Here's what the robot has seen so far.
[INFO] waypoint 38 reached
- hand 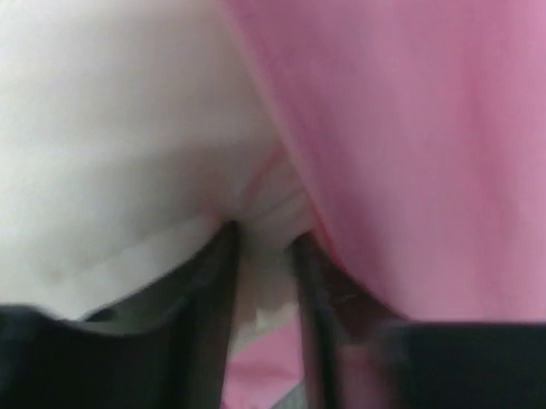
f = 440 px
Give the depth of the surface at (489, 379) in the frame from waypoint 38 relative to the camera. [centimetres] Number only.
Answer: 3.1
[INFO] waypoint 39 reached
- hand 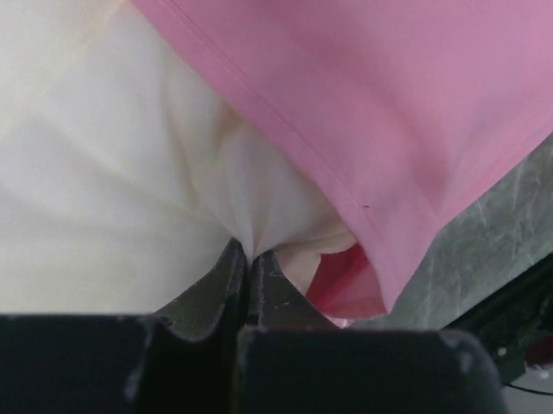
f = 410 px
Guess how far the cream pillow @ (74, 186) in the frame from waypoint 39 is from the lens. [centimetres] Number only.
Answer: 18.2
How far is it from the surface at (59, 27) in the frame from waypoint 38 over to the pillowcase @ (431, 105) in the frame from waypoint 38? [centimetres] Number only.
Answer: 11.9
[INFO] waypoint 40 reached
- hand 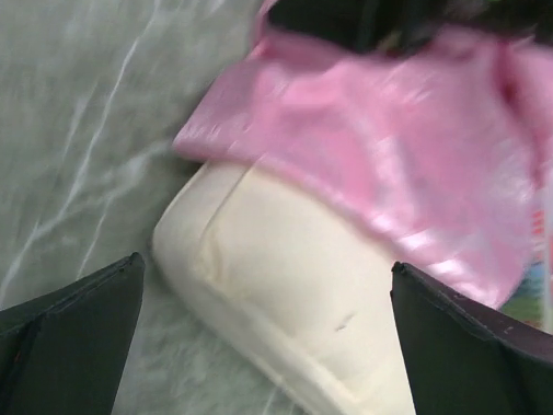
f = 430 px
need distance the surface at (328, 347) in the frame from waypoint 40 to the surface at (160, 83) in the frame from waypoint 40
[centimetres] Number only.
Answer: 18.7
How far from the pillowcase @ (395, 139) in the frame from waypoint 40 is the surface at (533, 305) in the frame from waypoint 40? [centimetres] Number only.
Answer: 37.9
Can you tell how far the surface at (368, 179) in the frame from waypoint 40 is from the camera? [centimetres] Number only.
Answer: 25.5
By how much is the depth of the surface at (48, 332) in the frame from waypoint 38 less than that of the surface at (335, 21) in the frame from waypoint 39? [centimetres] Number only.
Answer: 10.1
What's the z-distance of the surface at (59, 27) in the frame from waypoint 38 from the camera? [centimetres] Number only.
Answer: 10.5
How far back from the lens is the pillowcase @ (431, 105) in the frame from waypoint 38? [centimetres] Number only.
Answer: 15.3
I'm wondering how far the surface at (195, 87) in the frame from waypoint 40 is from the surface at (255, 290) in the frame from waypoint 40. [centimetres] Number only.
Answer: 14.5
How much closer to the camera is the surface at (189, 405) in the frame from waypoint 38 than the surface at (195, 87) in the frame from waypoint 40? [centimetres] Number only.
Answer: 20.0
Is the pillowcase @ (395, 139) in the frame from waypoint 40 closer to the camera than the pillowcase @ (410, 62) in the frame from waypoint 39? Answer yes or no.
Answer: no
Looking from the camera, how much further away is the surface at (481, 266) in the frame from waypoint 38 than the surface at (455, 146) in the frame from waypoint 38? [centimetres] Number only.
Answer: 2.9
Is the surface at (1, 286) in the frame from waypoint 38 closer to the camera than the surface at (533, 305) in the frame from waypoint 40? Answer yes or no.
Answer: yes
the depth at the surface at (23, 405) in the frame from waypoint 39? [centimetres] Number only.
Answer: 3.0
